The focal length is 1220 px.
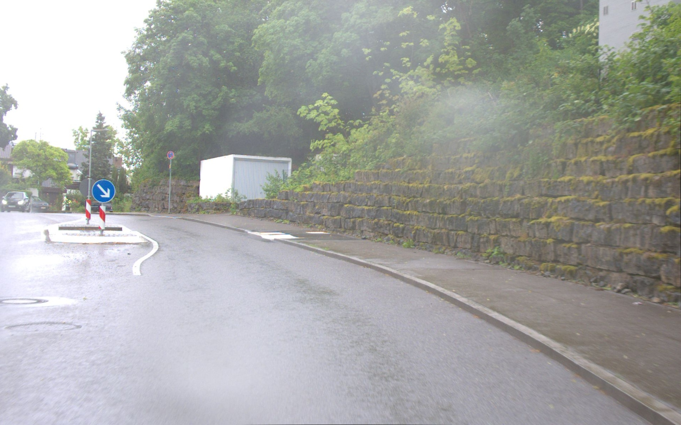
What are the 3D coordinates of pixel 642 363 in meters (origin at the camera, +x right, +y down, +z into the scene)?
(2.62, 1.33, 10.47)

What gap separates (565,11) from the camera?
1977 inches

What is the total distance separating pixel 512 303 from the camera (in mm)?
15793

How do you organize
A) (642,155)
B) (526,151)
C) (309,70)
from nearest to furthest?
(642,155) → (526,151) → (309,70)

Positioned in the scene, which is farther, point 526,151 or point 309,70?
point 309,70

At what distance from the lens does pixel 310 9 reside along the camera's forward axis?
166ft

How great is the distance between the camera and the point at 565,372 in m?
10.4

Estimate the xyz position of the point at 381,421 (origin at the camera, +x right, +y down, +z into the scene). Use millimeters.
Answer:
(293, 1456, 8327)

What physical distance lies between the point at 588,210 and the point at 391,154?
1758 centimetres

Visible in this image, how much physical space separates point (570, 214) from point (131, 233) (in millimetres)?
17487

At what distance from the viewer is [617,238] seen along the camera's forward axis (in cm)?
1774

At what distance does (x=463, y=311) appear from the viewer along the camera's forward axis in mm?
15735

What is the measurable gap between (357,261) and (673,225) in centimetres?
1042

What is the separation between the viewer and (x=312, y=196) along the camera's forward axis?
141 feet

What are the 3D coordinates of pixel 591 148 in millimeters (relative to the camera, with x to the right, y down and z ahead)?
(4381, -1022, 21046)

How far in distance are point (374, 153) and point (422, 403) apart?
3010 centimetres

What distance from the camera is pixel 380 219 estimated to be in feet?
114

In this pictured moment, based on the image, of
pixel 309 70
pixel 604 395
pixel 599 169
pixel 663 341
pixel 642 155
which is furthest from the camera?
pixel 309 70

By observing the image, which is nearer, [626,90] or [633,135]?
[633,135]

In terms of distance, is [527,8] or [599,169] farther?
[527,8]

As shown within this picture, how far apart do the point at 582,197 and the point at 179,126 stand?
43.5 metres

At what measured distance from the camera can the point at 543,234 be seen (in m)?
22.0

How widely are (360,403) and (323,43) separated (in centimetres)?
4158
